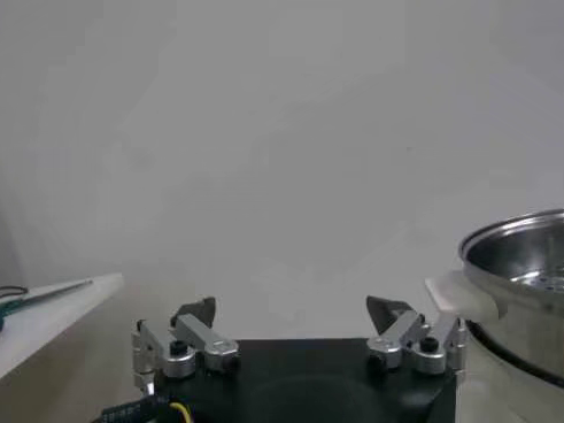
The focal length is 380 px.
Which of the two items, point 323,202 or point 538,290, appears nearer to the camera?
point 538,290

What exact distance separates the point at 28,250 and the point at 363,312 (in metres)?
0.637

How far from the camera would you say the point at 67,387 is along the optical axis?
2.418 ft

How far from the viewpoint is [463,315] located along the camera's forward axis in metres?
0.329

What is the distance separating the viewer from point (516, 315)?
293 mm

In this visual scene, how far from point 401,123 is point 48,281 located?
70.3 centimetres

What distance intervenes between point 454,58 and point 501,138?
0.150 metres

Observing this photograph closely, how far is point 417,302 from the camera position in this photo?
0.672 meters

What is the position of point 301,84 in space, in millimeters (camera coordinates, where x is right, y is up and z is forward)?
(32, 209, 626)

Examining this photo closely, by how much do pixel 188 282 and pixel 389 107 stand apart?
0.464m

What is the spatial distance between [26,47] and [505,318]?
0.802 metres

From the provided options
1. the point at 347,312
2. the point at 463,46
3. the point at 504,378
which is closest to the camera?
the point at 504,378

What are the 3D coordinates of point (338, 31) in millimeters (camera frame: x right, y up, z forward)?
(90, 289, 611)

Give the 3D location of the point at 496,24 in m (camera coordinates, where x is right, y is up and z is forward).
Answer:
(0.335, 0.290, 0.594)

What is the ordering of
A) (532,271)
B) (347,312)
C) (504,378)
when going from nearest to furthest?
(504,378) → (532,271) → (347,312)

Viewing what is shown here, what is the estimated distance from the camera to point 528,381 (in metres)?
0.290

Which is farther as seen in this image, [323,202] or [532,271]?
[323,202]

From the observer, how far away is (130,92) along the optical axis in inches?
25.34

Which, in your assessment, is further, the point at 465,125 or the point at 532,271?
the point at 465,125

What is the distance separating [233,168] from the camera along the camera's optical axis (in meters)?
0.653

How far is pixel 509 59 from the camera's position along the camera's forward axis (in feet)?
1.967

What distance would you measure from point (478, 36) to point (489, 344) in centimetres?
48.9

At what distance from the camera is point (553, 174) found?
621 millimetres
